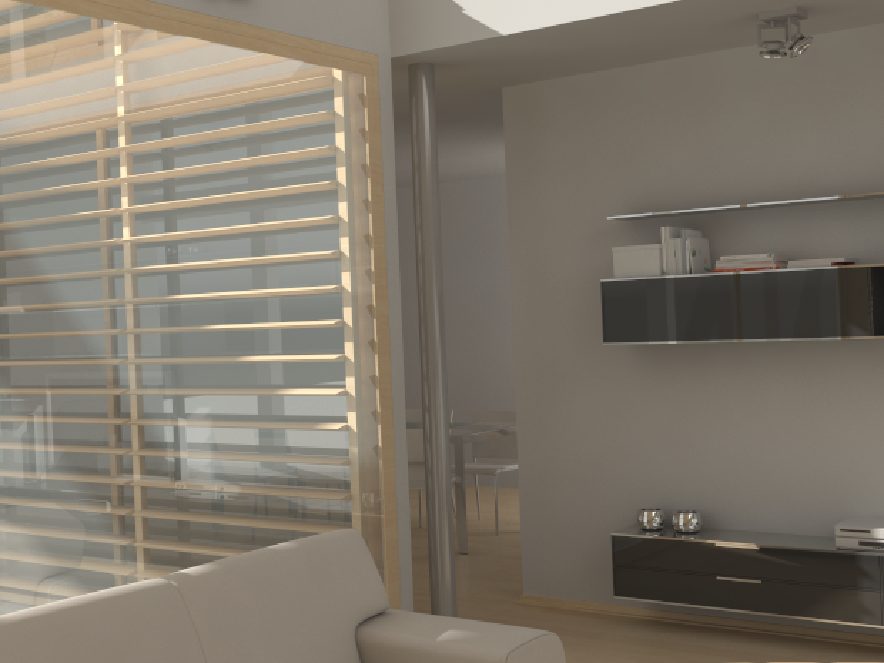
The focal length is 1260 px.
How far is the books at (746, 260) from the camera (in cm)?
566.2
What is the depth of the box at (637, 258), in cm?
597.6
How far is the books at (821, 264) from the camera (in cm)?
549.2
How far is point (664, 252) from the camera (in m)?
5.910
